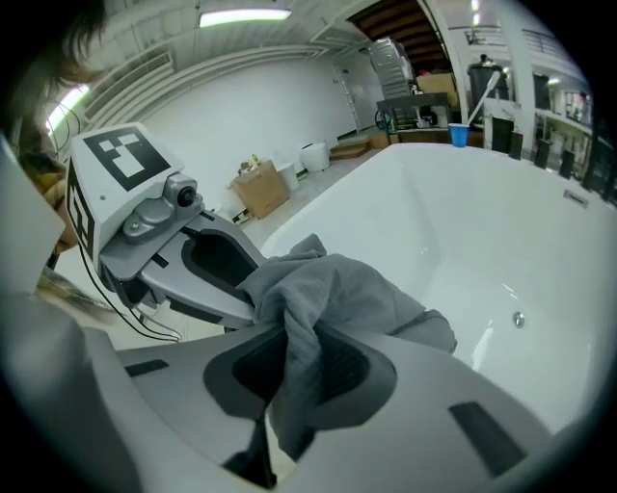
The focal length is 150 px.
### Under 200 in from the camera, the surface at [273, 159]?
yes

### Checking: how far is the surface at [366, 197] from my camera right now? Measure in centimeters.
42.7

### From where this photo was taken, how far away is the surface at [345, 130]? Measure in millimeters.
3054

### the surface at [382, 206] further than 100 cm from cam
no

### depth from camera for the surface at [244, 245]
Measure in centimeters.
14.9

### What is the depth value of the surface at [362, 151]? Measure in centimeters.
238.9

